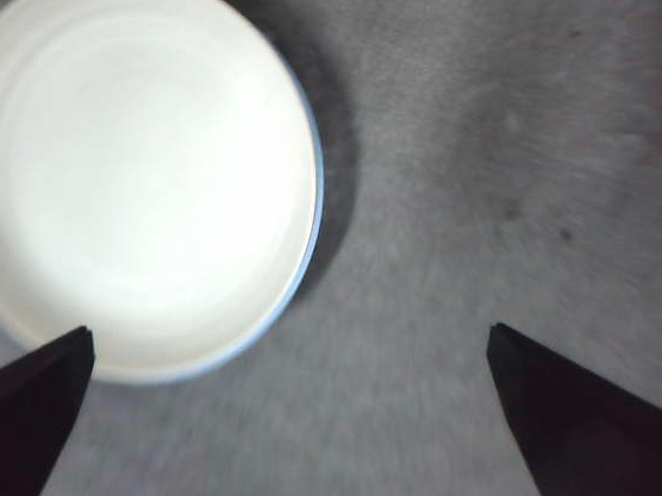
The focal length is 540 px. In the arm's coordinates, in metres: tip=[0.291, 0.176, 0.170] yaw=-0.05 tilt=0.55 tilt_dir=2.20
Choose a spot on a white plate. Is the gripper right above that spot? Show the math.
White plate: at (131, 170)
Where the gripper would land: (398, 290)
Error right in the picture ≈ -0.138 m
Error up in the picture ≈ 0.060 m
Picture right, in the arm's axes = (cos(yaw), sin(yaw)) = (cos(-0.05), sin(-0.05)) = (0.999, -0.050)
Picture up, in the arm's axes = (-sin(yaw), cos(yaw)) = (0.050, 0.999)
Move = error right × picture right + error up × picture up = -0.138 × (0.999, -0.050) + 0.060 × (0.050, 0.999) = (-0.135, 0.067) m
Target = tip + move = (0.291, 0.176) + (-0.135, 0.067) = (0.156, 0.243) m
Length of the move = √((-0.135)² + 0.067²) = 0.151 m
Lined up (within 0.02 m)? 0.151 ≥ 0.02, so no
